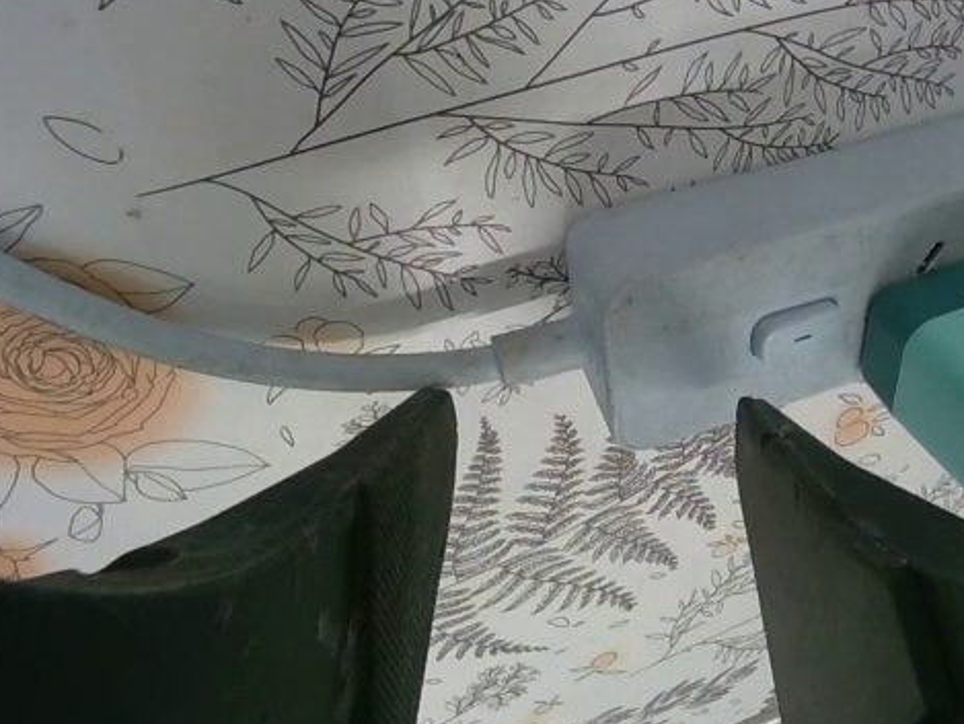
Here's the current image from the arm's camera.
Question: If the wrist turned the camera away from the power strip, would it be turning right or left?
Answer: left

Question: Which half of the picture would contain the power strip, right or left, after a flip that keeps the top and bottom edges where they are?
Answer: left

